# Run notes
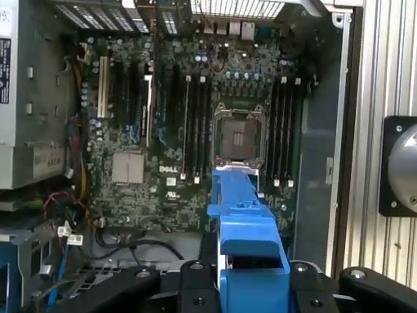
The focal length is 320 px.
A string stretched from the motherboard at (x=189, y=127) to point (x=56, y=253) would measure 0.24 m.
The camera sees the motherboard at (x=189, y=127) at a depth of 0.47 m.
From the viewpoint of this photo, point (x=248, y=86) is 0.47 m away.
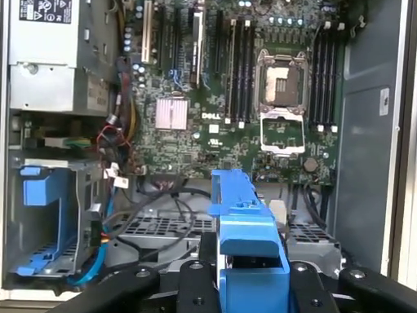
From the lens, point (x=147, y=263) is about 0.40 m away.
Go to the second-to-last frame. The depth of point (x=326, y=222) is 0.36 m.
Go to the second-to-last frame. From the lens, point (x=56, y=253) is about 0.42 m away.
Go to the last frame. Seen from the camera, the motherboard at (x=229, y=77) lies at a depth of 0.47 m.
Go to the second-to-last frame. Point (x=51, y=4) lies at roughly 0.36 m from the camera.
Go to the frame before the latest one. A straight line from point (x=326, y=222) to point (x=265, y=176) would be 0.14 m long.
